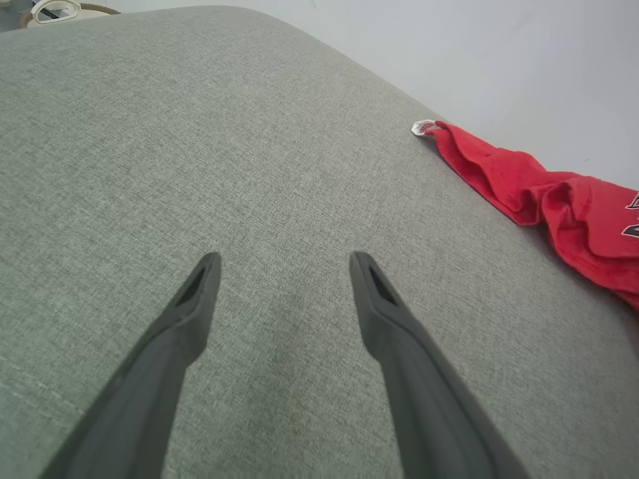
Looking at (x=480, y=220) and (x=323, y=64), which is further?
(x=323, y=64)

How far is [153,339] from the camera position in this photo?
6.9 centimetres

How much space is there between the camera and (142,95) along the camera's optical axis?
174mm

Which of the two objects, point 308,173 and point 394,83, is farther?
point 394,83

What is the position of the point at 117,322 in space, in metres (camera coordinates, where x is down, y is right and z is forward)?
(0.031, -0.075, 0.113)

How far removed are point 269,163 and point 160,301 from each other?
97 mm

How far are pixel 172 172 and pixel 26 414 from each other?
111 millimetres

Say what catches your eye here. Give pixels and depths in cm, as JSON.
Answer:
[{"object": "garment", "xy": [587, 213], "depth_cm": 24.0}]

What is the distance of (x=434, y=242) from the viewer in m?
0.200

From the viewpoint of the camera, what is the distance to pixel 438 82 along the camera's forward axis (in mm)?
534

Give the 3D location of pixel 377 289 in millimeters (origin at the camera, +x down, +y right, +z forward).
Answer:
(14, 15, 90)

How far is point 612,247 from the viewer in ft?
0.775

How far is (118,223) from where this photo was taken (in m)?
0.130

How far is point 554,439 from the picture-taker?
0.160 m

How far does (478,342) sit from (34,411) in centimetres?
18.8

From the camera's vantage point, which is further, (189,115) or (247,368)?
(189,115)

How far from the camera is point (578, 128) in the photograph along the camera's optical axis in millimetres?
521

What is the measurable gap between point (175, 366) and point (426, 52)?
1.909ft
